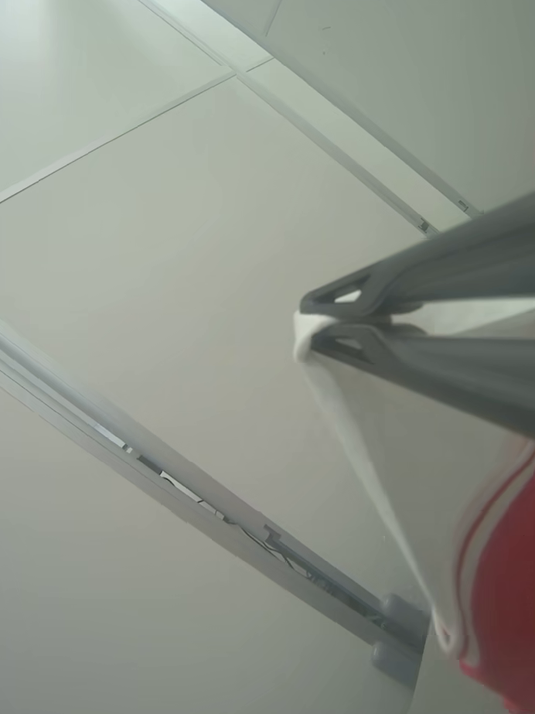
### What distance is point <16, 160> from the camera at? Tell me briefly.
Point <16, 160> sits about 689 millimeters away.

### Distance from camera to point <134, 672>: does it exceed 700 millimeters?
No.

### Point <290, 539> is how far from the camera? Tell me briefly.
Somewhere near 676 millimeters.

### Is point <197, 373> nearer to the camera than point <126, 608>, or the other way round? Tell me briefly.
Point <126, 608> is the nearer one.

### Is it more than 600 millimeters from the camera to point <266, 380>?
Yes.

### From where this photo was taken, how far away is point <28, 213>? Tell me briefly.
Depth: 671 millimeters.

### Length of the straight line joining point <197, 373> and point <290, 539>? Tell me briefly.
It comes to 319 millimeters.

